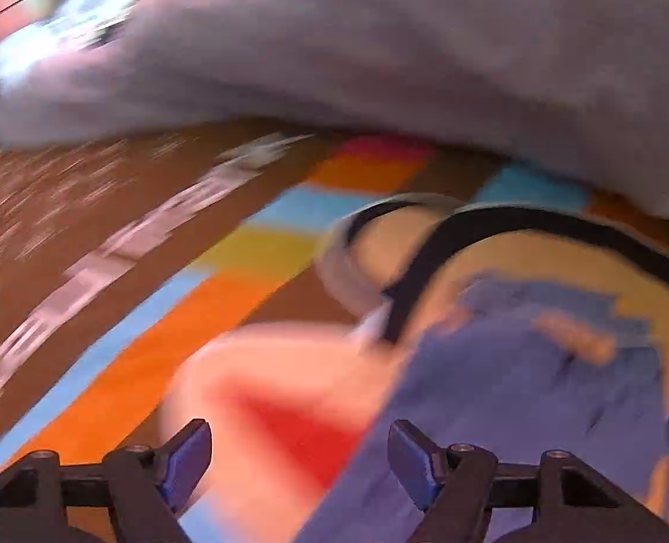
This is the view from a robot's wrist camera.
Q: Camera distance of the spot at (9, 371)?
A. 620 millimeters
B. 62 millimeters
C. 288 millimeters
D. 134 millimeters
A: C. 288 millimeters
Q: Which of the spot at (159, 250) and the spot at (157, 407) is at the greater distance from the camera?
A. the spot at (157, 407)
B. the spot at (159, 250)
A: B. the spot at (159, 250)
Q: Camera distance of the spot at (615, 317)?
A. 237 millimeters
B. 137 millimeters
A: A. 237 millimeters
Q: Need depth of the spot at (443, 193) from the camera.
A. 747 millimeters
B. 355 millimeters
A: B. 355 millimeters
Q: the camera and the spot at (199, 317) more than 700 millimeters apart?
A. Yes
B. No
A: B. No
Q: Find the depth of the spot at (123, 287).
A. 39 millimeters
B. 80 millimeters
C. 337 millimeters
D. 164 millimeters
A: C. 337 millimeters
